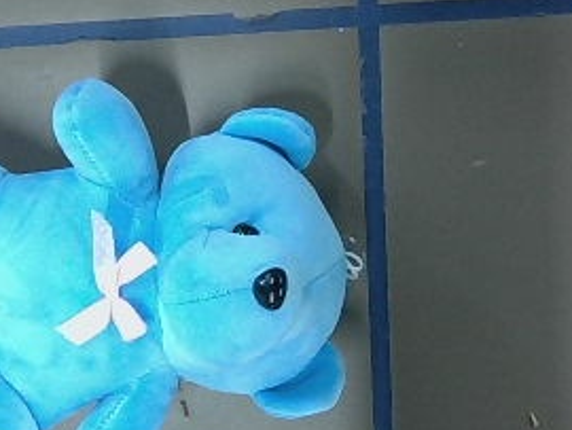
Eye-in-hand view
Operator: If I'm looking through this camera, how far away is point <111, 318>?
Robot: roughly 42.2 cm
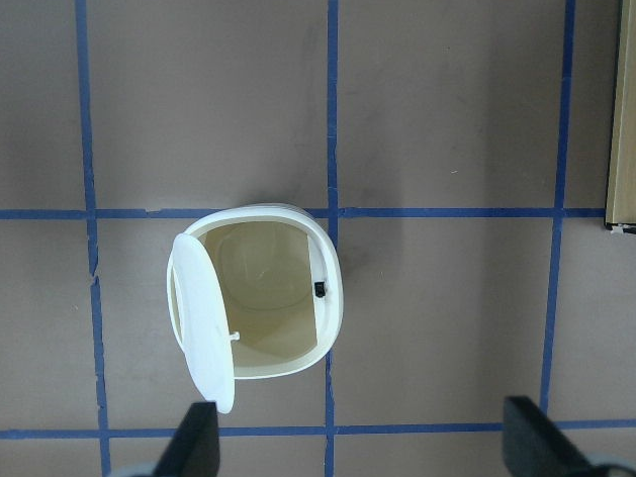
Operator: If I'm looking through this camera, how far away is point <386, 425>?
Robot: roughly 51.5 cm
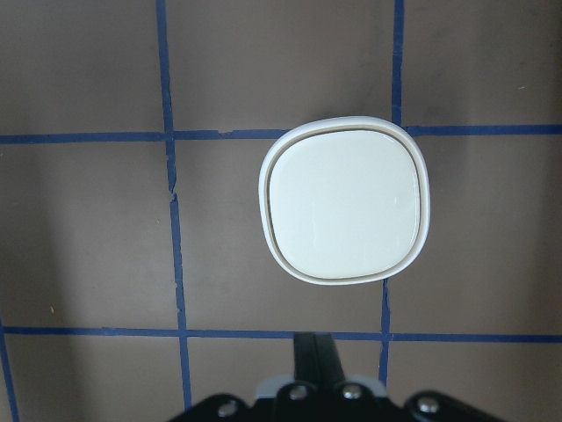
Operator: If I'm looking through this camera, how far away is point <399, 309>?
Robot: roughly 47.3 cm
